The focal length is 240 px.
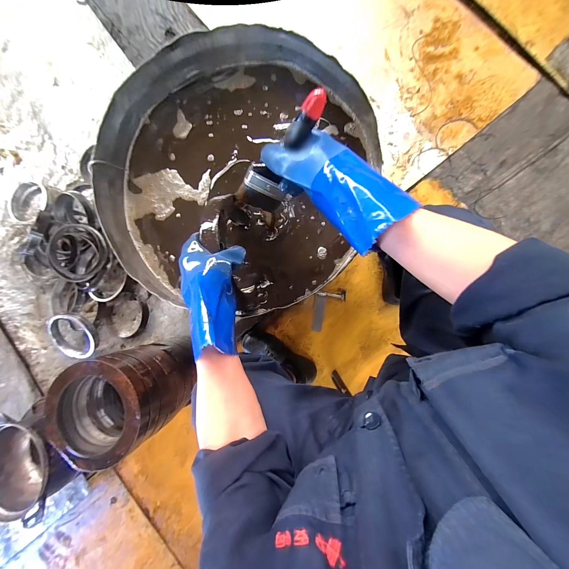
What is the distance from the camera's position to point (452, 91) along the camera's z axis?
0.817m

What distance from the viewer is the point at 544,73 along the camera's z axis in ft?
2.574

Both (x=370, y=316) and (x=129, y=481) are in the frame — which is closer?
(x=370, y=316)

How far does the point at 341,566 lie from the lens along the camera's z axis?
7.61 inches

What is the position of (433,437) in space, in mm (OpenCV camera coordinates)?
(127, 130, 207)

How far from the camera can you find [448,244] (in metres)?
0.251

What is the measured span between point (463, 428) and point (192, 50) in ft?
2.462

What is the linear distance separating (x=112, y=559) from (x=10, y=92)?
1.840 metres

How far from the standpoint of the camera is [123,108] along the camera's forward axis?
51.4 centimetres

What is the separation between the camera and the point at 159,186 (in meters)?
0.561

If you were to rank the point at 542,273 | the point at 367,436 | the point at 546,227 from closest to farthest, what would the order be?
1. the point at 542,273
2. the point at 367,436
3. the point at 546,227

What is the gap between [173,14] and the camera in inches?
36.34

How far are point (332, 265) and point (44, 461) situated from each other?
0.881m

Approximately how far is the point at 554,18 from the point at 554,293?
1219mm

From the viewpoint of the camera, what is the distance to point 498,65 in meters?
0.796

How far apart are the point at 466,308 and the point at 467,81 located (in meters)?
0.990

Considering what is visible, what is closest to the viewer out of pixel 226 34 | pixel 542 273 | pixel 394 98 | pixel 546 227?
pixel 542 273

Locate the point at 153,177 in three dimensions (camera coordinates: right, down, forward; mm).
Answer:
(-303, -246, 564)

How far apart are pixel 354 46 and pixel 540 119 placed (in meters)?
0.653

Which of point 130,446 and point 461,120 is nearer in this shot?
point 130,446

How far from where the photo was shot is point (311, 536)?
20.6 cm

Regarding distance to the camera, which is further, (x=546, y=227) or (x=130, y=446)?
(x=546, y=227)

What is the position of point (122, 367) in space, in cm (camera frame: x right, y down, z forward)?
(-34.8, 17.9, 52.3)
